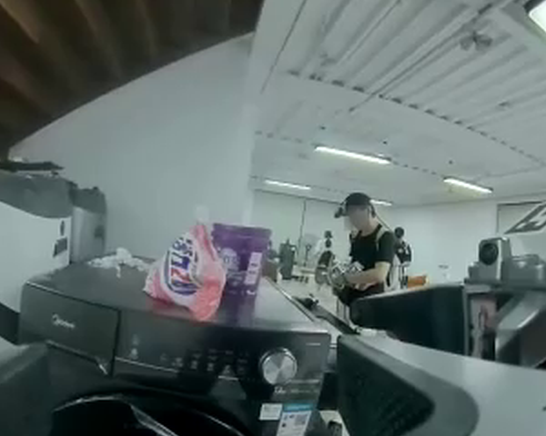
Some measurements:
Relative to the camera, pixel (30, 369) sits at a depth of 5.1cm.
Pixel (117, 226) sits 161.6cm from the camera.
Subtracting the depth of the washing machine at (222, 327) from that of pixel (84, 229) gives 72.7cm.
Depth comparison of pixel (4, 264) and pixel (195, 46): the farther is pixel (195, 46).
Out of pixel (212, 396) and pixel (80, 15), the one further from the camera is pixel (80, 15).
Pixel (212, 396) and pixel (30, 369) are 45.3cm apart.
